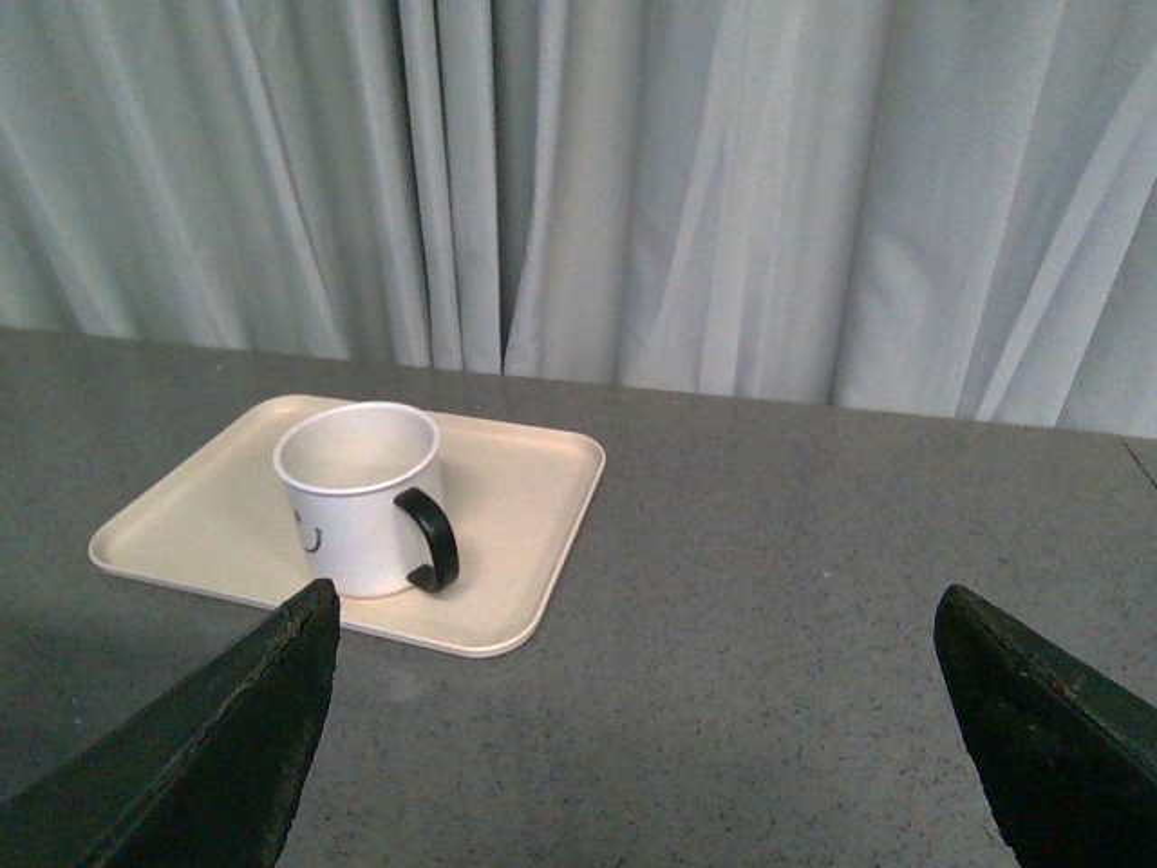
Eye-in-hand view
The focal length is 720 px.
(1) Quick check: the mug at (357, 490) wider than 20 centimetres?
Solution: no
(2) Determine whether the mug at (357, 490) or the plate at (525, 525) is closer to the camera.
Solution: mug
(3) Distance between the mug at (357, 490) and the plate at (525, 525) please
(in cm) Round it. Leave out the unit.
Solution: 14
